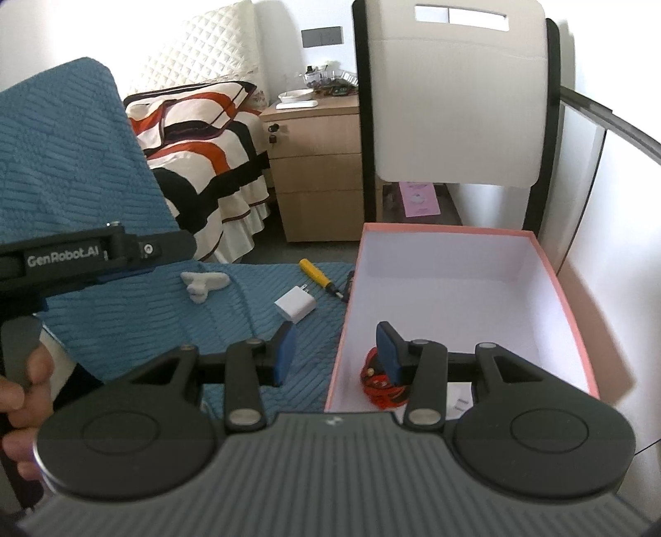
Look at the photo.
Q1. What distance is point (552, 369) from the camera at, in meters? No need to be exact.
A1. Depth: 0.33 m.

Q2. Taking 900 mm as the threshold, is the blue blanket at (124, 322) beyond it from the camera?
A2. no

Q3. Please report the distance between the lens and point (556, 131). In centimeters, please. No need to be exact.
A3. Roughly 37 cm.

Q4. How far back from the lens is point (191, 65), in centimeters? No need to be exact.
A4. That's 105 cm.

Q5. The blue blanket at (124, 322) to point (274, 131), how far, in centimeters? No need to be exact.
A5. The distance is about 77 cm.

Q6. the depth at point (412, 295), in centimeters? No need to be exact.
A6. Roughly 52 cm.

